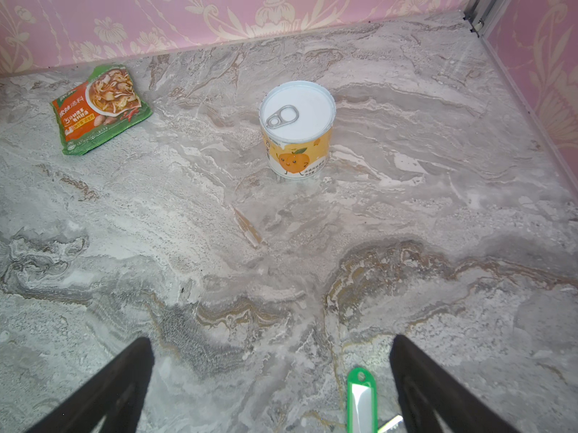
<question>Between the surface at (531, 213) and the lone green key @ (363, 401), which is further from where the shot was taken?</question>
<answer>surface at (531, 213)</answer>
